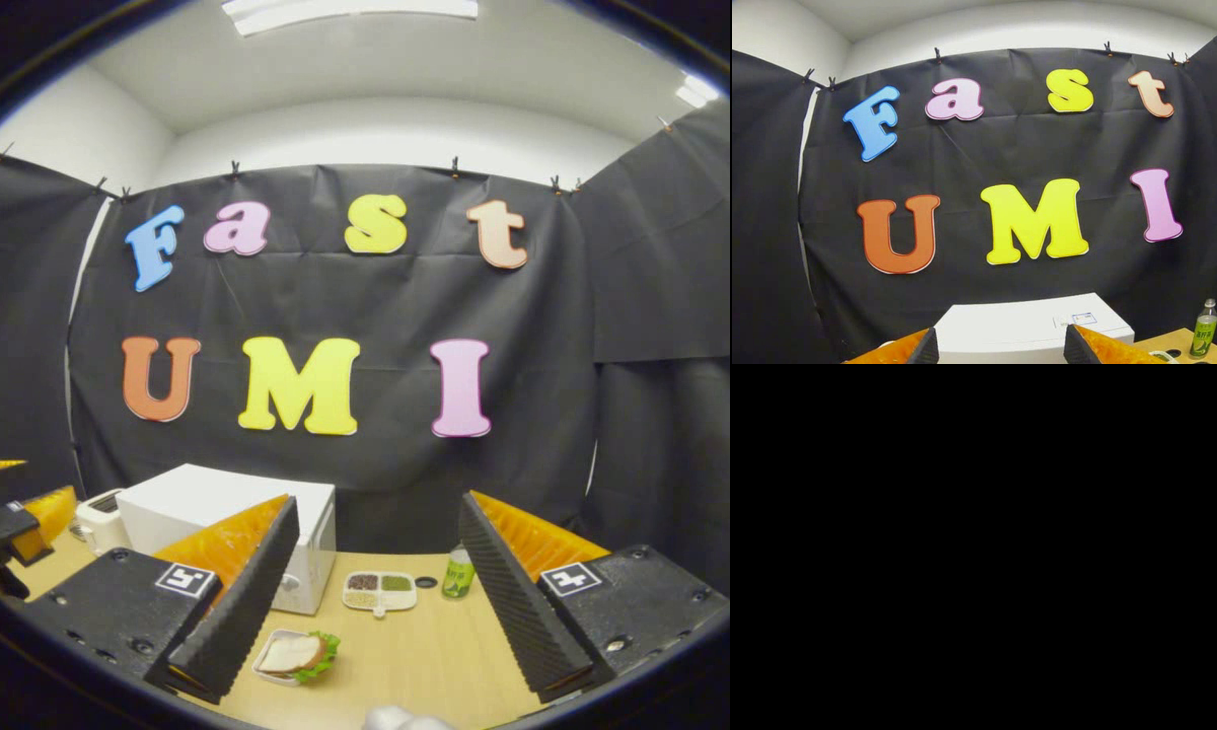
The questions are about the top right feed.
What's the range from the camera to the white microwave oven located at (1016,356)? 31.1 centimetres, roughly.
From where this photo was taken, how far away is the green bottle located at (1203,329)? I'd say 31.0 centimetres.
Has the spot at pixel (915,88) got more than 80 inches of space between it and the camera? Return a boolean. False
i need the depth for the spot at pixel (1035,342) About 32.6 centimetres.
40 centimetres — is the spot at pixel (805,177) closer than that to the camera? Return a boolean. False
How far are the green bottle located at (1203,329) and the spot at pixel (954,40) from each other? About 158.0 centimetres apart.
